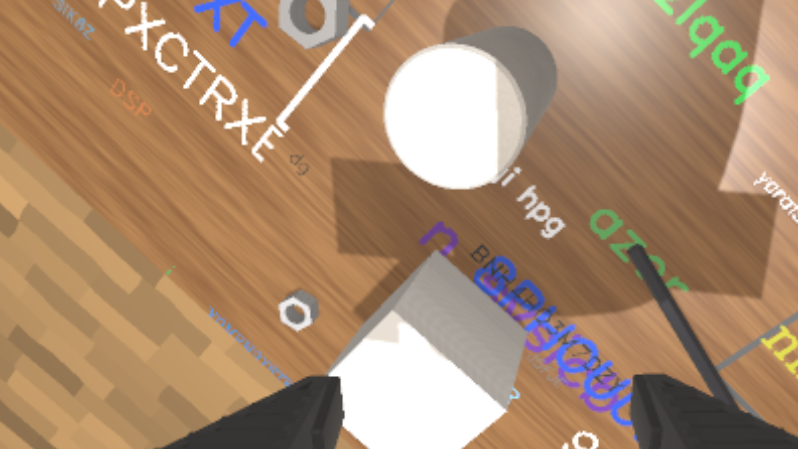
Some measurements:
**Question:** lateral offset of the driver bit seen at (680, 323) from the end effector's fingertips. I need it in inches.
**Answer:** 2.6 right

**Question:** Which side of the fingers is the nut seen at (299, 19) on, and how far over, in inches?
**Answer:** 2.4 left

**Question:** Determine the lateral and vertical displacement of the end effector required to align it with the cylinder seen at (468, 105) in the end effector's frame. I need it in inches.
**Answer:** 0.2 left, then 2.6 up

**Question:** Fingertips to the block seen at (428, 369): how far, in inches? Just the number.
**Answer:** 1.7

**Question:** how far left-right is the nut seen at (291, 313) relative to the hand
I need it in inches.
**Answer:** 3.0 left

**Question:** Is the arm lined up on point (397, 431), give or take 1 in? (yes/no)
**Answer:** no

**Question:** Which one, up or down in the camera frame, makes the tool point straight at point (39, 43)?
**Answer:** up

